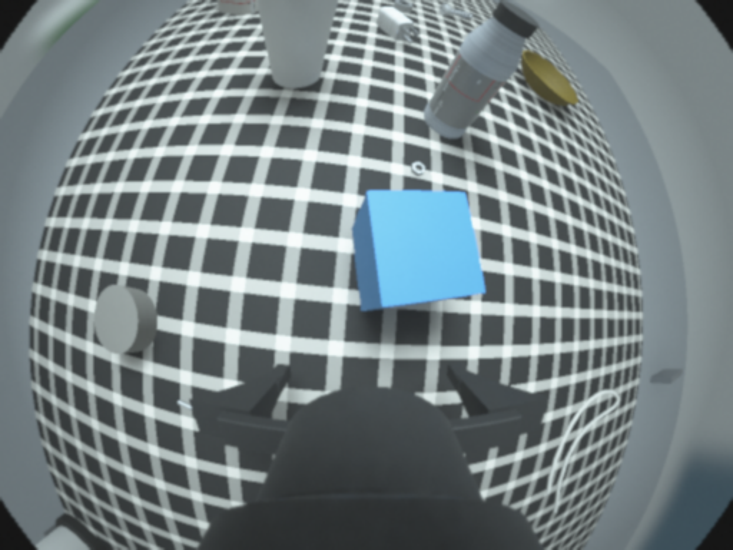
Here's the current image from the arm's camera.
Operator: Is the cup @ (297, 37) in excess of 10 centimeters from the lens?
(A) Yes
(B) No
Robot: A
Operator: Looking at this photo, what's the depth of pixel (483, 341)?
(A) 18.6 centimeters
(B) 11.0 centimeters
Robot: A
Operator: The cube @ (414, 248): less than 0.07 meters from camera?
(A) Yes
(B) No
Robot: B
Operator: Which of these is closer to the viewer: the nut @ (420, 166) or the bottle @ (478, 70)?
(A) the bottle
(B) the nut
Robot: A
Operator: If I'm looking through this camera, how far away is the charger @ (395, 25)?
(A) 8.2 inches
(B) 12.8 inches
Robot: A
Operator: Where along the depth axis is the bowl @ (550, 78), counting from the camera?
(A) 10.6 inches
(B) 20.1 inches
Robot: A
